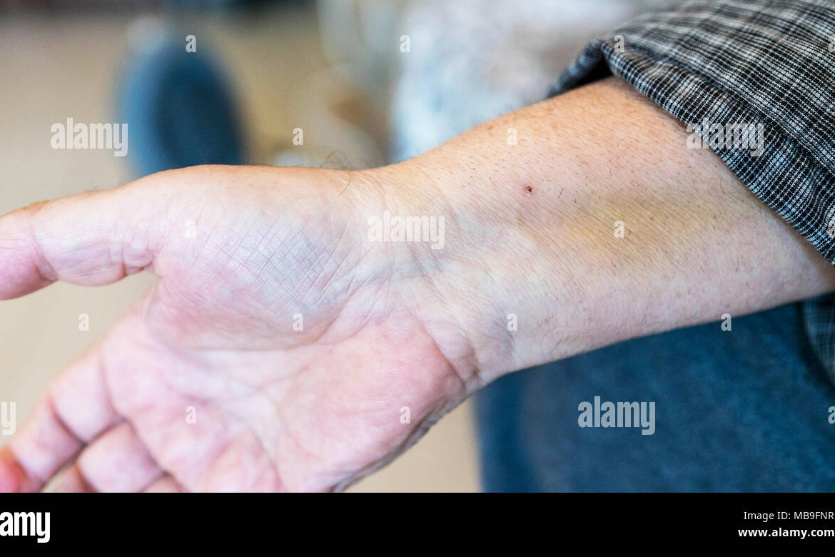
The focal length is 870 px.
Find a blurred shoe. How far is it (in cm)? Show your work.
Location: (176, 103)
Edge pixels: (139, 22), (204, 163)
Size in the image = √((204 − 139)² + (163 − 22)²) = 155 px
True size ≈ 13.0 cm
Depth = focal length × true size ÷ size in the image = 870 × 13.0 ÷ 155 = 73.0 cm
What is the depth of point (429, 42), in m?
0.614
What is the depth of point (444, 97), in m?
0.584
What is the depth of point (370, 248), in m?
0.362
